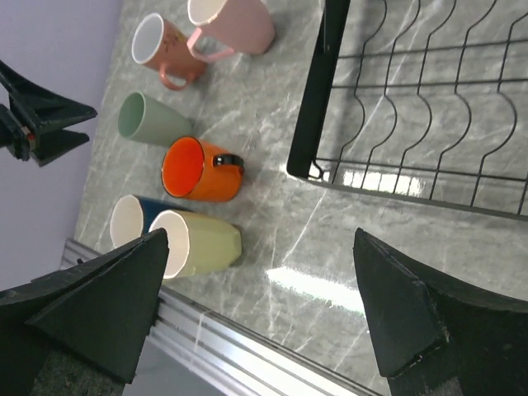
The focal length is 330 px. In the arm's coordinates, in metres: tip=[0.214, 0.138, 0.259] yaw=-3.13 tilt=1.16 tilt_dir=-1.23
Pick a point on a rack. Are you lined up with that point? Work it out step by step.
Rack: pixel (413, 115)
Going straight down, the gripper lands at: (405, 247)
Offset right in the image ≈ 0.019 m
Offset up in the image ≈ 0.145 m
Image right, in the arm's axes = (cos(yaw), sin(yaw)) = (cos(-3.13), sin(-3.13)) = (-1.000, -0.012)
Image up, in the arm's axes = (-sin(yaw), cos(yaw)) = (0.012, -1.000)
Move = offset right * image right + offset up * image up = 0.019 * (-1.000, -0.012) + 0.145 * (0.012, -1.000) = (-0.017, -0.145) m
Target = tip + move = (0.214, 0.138) + (-0.017, -0.145) = (0.197, -0.007) m
Length of the move = sqrt((-0.017)^2 + (-0.145)^2) = 0.146 m
Lined up (within 0.02 m)? 0.146 >= 0.02, so no
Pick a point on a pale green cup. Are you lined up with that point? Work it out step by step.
Pale green cup: pixel (145, 121)
Going straight down, the gripper lands at: (405, 247)
Offset right in the image ≈ -0.331 m
Offset up in the image ≈ 0.187 m
Image right, in the arm's axes = (cos(yaw), sin(yaw)) = (cos(-3.13), sin(-3.13)) = (-1.000, -0.012)
Image up, in the arm's axes = (-sin(yaw), cos(yaw)) = (0.012, -1.000)
Move = offset right * image right + offset up * image up = -0.331 * (-1.000, -0.012) + 0.187 * (0.012, -1.000) = (0.333, -0.183) m
Target = tip + move = (0.214, 0.138) + (0.333, -0.183) = (0.547, -0.045) m
Length of the move = sqrt(0.333^2 + (-0.183)^2) = 0.380 m
Lined up (within 0.02 m)? 0.380 >= 0.02, so no
